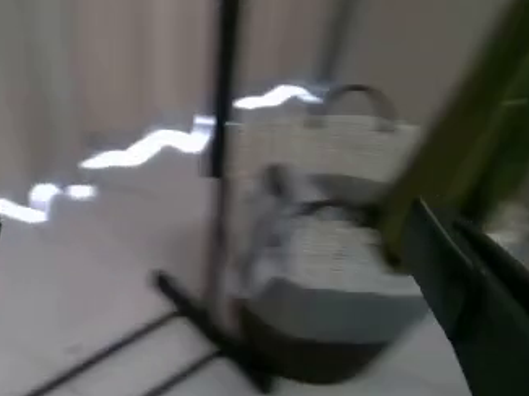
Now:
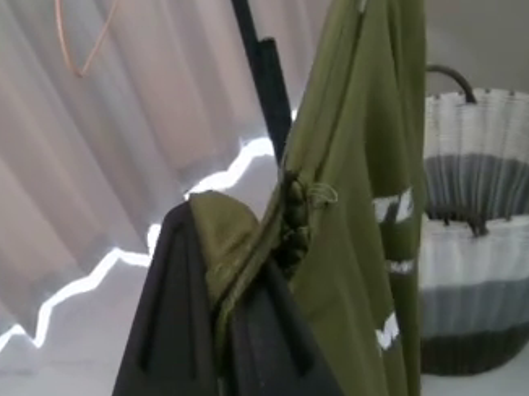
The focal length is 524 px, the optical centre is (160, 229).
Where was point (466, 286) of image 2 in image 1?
[347, 292]
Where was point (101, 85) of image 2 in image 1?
[33, 19]
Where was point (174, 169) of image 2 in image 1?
[82, 134]
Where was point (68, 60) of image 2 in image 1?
out of view
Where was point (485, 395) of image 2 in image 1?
out of view
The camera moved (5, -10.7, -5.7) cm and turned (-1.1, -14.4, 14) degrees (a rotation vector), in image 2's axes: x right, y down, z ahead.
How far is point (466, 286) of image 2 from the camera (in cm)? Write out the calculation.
Same point in image 1: (347, 292)
Lens distortion: small
Without the rotation = (347, 292) rotated by (1.1, 14.4, -14) degrees = (523, 219)
Parallax in y = 219 - 286 = -67 px
Pixels from centre = 219 - 229 = -10 px
Depth = (focal length * move down - pixels from centre * move ahead) / parallax = (524 * (-10.7) - (-10) * (-5.7)) / (-67) = (-5606.8 - 57) / (-67) = -5663.8 / (-67) = 84.5 cm
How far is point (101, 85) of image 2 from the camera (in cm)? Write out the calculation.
Same point in image 1: (33, 19)
Lens distortion: small
Without the rotation = (33, 19) rotated by (1.1, 14.4, -14) degrees = (119, 36)
Parallax in y = 36 - 85 = -49 px
Pixels from centre = 36 - 229 = -193 px
Depth = (focal length * move down - pixels from centre * move ahead) / parallax = (524 * (-10.7) - (-193) * (-5.7)) / (-49) = (-5606.8 - 1100.1) / (-49) = -6706.9 / (-49) = 136.9 cm
